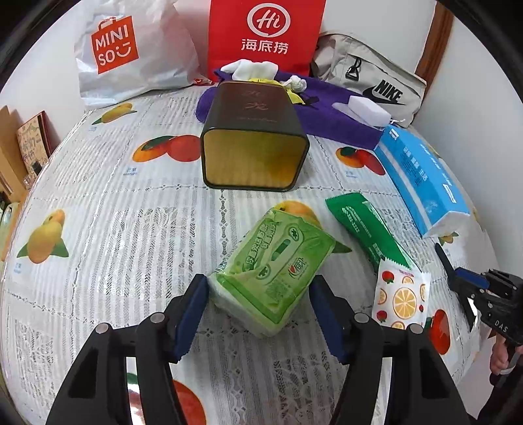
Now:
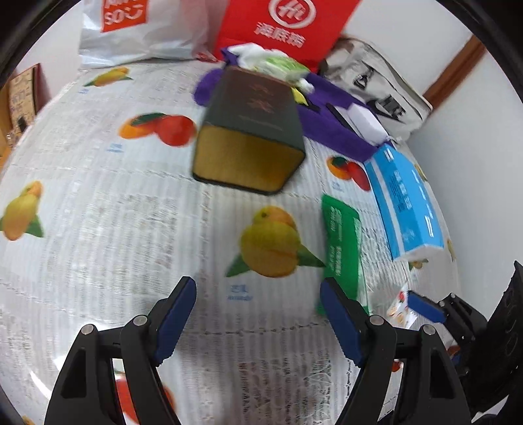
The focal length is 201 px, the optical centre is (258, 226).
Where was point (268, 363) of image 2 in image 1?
[306, 359]
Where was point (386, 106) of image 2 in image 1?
[383, 92]
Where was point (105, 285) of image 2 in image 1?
[128, 293]
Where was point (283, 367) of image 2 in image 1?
[323, 362]
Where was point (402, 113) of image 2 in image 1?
[400, 95]
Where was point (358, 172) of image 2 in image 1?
[369, 158]
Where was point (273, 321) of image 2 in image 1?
[305, 312]
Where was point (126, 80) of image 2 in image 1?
[131, 113]
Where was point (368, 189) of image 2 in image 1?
[382, 173]
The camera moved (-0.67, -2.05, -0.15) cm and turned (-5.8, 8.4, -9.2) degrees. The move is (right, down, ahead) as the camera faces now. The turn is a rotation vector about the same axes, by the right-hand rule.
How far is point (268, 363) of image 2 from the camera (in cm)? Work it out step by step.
Same point in image 1: (306, 359)
Lens distortion: too large to triangulate
Depth ≈ 11.9 cm
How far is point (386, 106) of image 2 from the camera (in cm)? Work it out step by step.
Same point in image 1: (383, 92)
Lens distortion: too large to triangulate
Depth ≈ 34.6 cm
